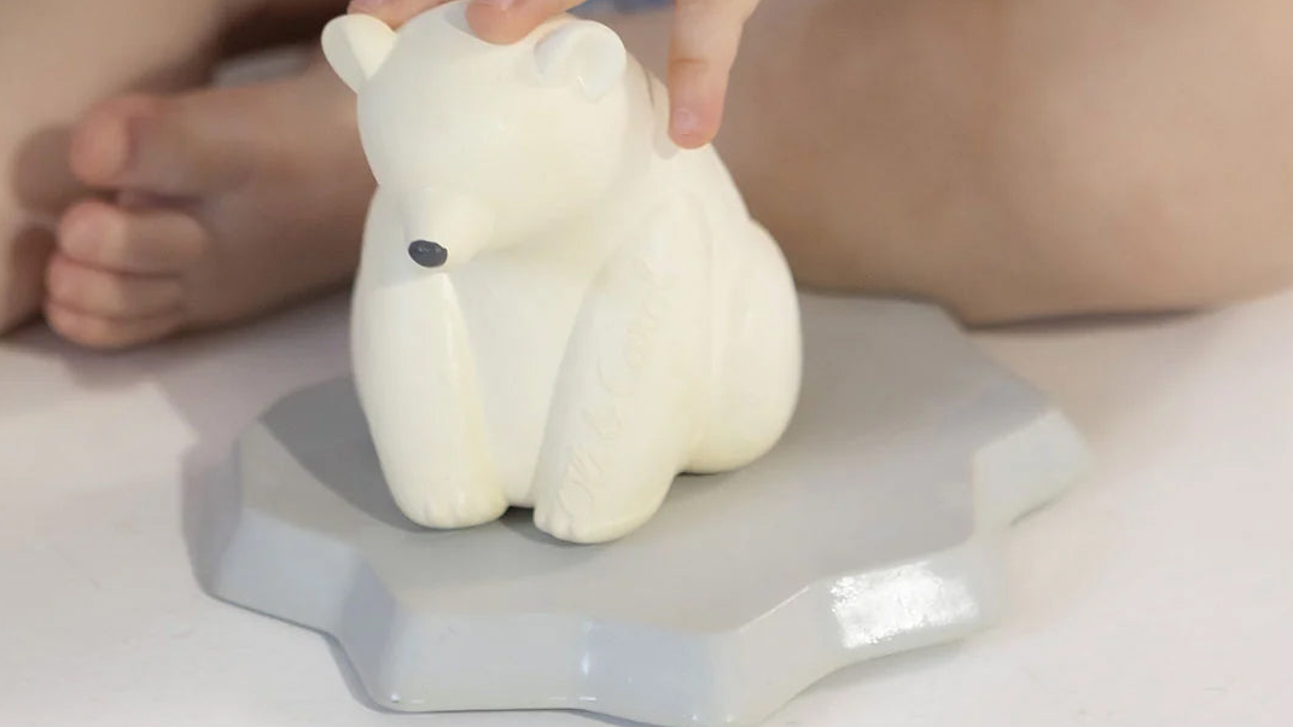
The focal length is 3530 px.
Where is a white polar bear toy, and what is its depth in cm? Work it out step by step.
Pixel: (552, 281)
Endpoints: (429, 13), (657, 510)
Span in the image = √((657 − 429)² + (510 − 13)²) = 547 px
Physical span ≈ 9.9 cm
Depth = focal length × physical span / span in the image = 3530 × 9.9 / 547 = 63.9 cm
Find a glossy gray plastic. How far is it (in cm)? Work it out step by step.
Pixel: (679, 577)
Endpoints: (215, 592), (1083, 463)
Span in the image = √((1083 − 215)² + (592 − 463)²) = 878 px
Physical span ≈ 16.2 cm
Depth = focal length × physical span / span in the image = 3530 × 16.2 / 878 = 65.1 cm
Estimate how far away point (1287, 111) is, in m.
0.709
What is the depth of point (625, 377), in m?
0.637
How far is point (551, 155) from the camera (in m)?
0.625
